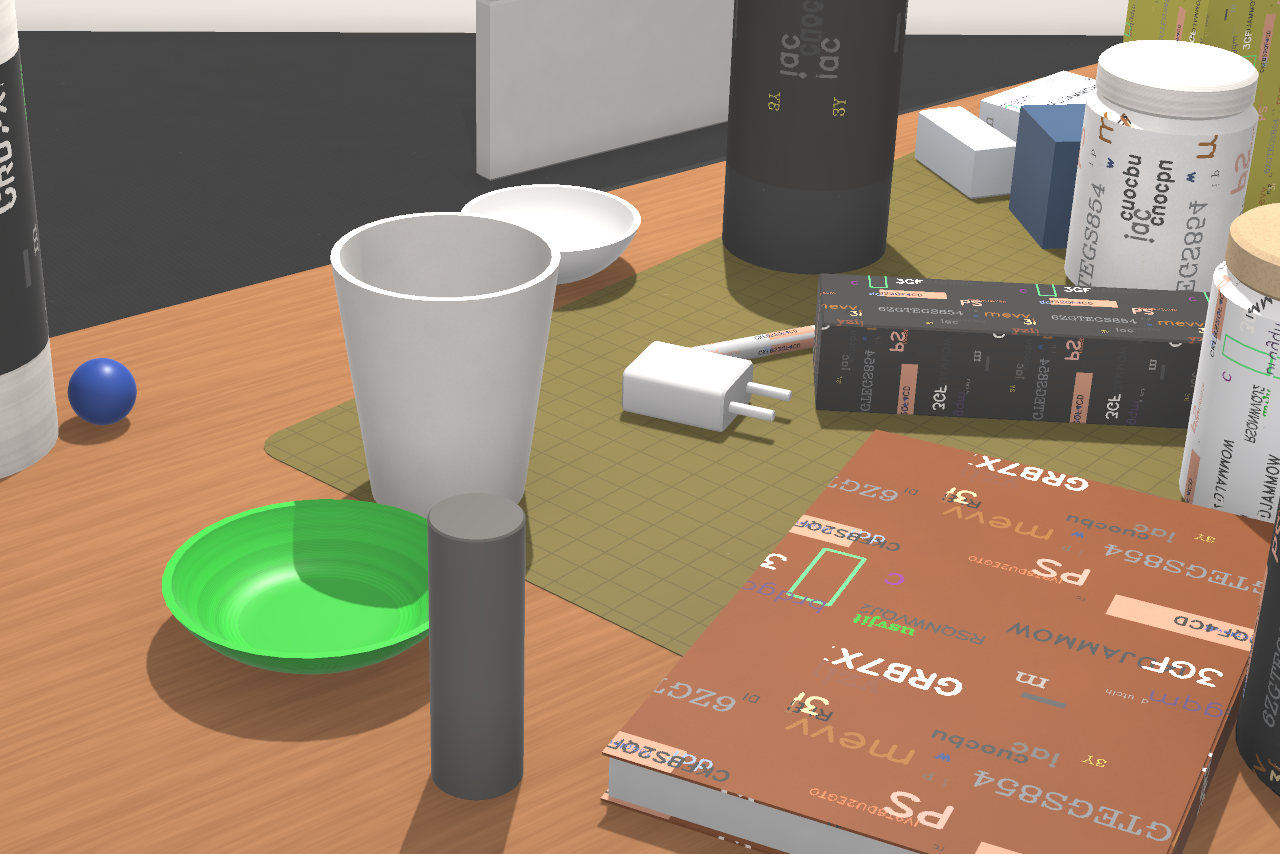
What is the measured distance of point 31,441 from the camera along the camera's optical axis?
78.9 cm

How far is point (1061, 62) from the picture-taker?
141.06 inches

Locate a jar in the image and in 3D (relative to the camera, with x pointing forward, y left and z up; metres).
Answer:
(1161, 166), at (0.906, -0.218, 0.109)

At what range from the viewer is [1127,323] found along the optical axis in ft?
2.76

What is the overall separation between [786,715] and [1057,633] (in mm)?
101

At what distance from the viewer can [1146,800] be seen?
60.4cm

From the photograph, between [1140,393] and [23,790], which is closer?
[23,790]

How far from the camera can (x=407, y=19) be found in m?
3.61

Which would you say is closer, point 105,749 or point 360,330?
point 105,749

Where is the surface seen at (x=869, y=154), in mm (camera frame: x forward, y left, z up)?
(954, -101, 120)

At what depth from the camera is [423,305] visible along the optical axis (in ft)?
2.33

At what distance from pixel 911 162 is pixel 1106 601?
44.9 centimetres

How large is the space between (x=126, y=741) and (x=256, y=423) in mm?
207

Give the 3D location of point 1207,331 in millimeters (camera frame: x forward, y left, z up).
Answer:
(759, -199, 33)

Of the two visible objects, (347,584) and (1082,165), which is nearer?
(347,584)

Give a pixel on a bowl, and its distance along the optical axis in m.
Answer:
(568, 222), 0.989 m

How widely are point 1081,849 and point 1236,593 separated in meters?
0.15

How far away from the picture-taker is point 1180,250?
3.027ft

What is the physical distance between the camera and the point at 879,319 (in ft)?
2.75
